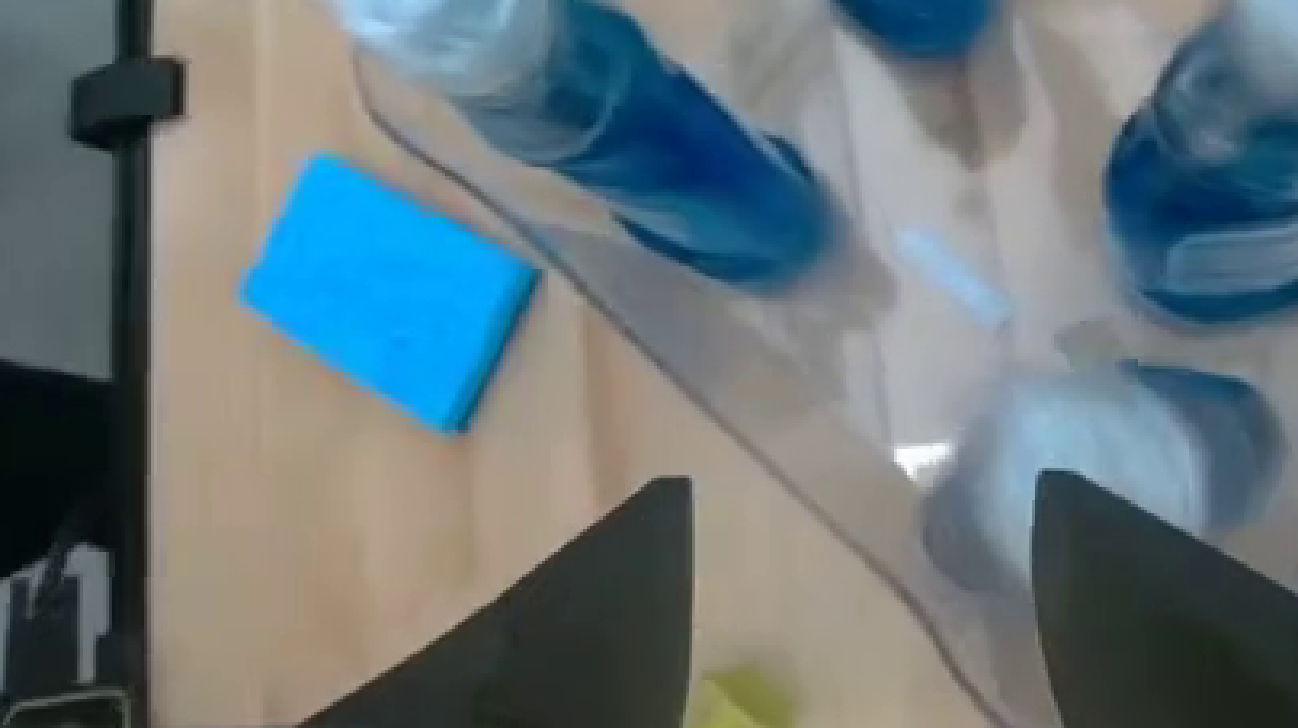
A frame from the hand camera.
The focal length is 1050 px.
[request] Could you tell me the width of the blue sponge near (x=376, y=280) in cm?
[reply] 6
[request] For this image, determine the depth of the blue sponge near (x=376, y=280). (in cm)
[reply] 36
